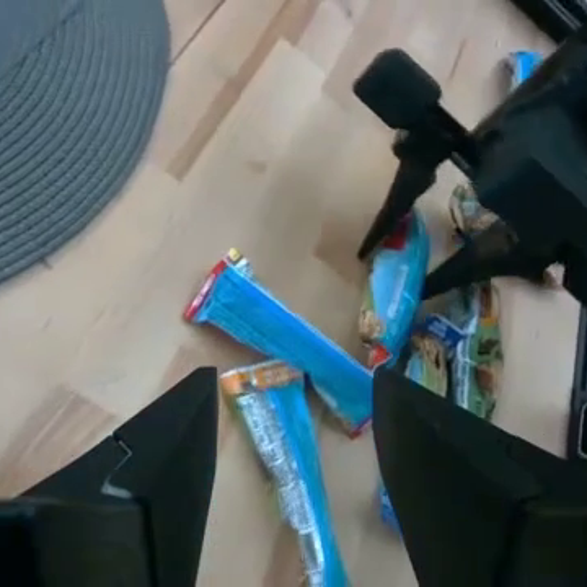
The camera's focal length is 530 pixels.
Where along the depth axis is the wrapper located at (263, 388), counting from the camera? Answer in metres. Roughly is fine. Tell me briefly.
It's about 0.27 m away.
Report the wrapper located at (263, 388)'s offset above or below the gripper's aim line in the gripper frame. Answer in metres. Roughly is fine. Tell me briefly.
Move 0.08 m down.
